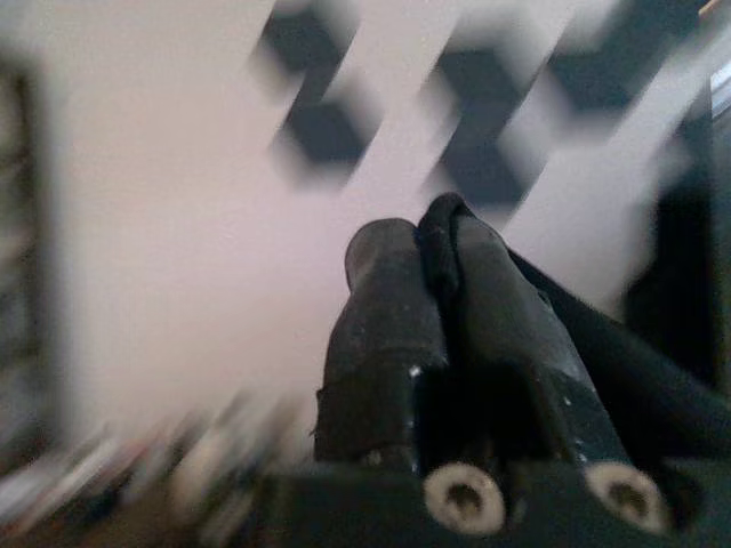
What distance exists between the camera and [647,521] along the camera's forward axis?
0.056 m

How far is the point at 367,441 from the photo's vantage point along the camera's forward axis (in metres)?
0.078

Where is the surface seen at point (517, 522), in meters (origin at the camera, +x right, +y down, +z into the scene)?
(0.019, 0.031, 0.056)

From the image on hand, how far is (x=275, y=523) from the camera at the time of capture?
0.058m

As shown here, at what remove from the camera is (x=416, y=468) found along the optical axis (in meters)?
0.068

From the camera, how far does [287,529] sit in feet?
0.190

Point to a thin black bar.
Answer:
(570,325)

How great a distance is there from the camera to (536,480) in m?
0.060

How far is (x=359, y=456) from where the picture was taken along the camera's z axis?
7.8cm

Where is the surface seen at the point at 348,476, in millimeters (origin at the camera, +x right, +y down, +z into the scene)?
(-1, 27, 60)

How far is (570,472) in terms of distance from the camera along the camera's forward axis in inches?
2.45
